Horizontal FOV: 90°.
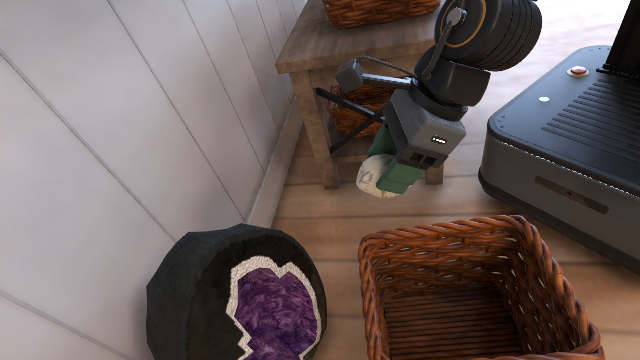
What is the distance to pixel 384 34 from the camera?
0.75 metres

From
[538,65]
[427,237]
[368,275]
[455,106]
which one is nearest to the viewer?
[455,106]

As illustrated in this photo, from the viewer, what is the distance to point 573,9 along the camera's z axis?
5.266ft

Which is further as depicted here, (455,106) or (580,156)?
(580,156)

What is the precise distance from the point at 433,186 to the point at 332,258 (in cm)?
39.0

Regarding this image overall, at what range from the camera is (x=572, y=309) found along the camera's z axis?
1.533 feet

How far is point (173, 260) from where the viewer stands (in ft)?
1.36

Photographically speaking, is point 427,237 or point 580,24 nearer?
point 427,237

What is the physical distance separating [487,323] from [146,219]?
71.7 centimetres

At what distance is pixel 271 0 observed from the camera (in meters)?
1.18

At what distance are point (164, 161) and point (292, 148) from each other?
0.69m

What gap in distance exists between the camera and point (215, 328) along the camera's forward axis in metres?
0.42

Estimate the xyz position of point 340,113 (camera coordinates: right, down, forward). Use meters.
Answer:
(0.062, -0.200, 0.966)

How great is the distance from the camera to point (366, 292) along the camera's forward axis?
0.55 m

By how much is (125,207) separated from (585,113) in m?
0.96

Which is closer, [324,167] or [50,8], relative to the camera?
[50,8]

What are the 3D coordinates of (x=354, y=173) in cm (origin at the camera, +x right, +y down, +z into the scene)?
(12.1, -2.3, 112.3)

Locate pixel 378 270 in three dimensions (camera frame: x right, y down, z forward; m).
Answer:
(0.127, 0.197, 0.698)

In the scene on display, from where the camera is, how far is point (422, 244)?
0.65 meters

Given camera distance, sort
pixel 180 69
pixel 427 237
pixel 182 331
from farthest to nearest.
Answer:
1. pixel 180 69
2. pixel 427 237
3. pixel 182 331

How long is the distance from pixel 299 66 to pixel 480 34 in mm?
545

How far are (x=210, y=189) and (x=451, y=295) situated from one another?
0.61m

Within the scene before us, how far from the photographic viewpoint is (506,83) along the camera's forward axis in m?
1.29
